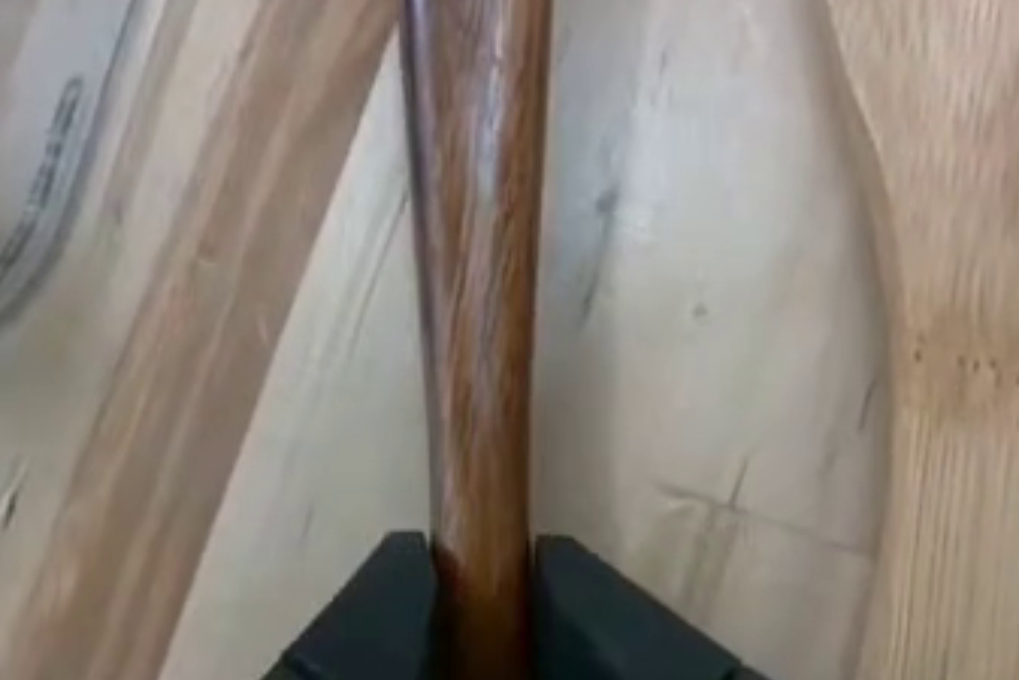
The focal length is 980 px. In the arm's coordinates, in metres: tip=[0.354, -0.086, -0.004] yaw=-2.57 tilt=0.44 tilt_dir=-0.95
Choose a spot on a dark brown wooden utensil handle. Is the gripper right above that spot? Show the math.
Dark brown wooden utensil handle: at (497, 25)
Where the gripper would land: (478, 598)
Gap right in the image ≈ 0.002 m
Gap up in the image ≈ 0.058 m
Image right, in the arm's axes = (cos(yaw), sin(yaw)) = (cos(-2.57), sin(-2.57)) = (-0.841, -0.541)
Image up, in the arm's axes = (-sin(yaw), cos(yaw)) = (0.541, -0.841)
Move = gap right · image right + gap up · image up = 0.002 · (-0.841, -0.541) + 0.058 · (0.541, -0.841) = (0.030, -0.050) m
New position = tip + move = (0.354, -0.086) + (0.030, -0.050) = (0.384, -0.136) m
Length of the move = √(0.030² + (-0.050)²) = 0.058 m
Lined up (within 0.02 m)? 0.058 ≥ 0.02, so no
